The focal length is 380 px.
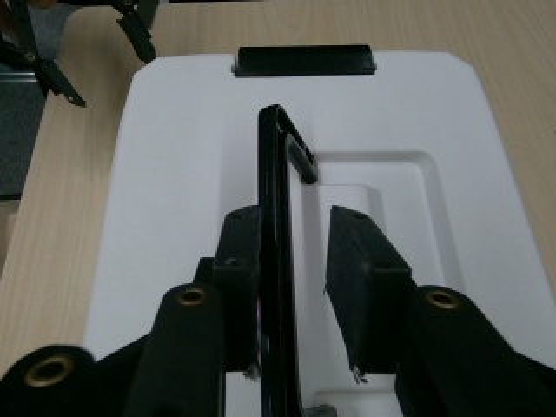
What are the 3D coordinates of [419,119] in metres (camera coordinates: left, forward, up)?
(-0.067, 0.183, 0.043)

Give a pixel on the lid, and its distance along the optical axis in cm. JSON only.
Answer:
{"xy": [176, 174], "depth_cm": 16.5}

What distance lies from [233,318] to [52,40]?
149.5cm

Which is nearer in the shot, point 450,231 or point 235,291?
point 235,291

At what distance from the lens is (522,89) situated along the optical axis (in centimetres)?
38.3

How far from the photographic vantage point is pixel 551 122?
0.367 meters

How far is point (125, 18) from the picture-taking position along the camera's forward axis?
0.285 meters

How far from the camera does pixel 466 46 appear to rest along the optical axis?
1.330 feet

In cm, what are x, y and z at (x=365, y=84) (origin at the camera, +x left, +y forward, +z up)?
(-4.3, 19.1, 6.2)

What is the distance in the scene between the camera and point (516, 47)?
40.6 cm

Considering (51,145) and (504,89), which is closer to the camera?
(51,145)

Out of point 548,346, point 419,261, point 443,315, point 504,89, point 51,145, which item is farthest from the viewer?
point 504,89

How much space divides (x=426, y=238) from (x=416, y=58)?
0.098 meters

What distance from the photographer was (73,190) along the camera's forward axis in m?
0.317

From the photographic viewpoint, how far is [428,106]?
0.186m

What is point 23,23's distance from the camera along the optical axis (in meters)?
0.254

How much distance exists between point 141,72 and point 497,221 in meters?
0.181

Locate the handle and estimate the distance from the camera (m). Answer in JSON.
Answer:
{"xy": [273, 164], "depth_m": 0.114}

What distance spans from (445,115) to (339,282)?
12.9 centimetres
